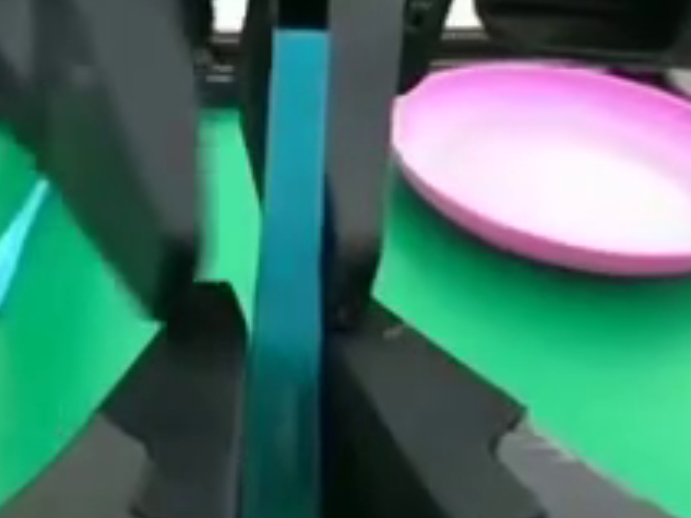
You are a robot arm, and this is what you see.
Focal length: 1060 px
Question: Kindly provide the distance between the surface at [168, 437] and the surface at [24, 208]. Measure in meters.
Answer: ~0.45 m

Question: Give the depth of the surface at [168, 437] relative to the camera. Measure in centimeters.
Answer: ~7 cm

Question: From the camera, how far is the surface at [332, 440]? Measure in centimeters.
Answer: ~9 cm

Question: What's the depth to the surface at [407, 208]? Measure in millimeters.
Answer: ~549 mm

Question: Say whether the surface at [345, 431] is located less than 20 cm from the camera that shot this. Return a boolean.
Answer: true

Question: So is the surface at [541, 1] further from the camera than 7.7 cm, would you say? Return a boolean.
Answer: true

